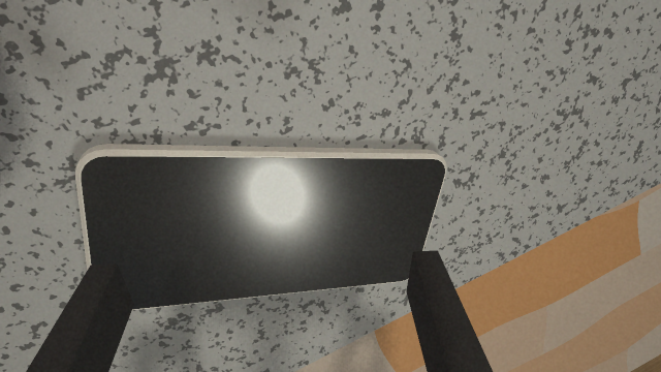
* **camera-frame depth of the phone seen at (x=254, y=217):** 18 centimeters
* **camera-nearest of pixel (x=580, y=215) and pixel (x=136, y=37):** Pixel (x=136, y=37)
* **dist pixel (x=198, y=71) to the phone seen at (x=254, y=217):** 6 centimeters
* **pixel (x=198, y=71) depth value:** 15 centimeters
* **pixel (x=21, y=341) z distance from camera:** 18 centimeters
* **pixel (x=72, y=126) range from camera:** 15 centimeters
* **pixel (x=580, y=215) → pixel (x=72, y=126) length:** 27 centimeters
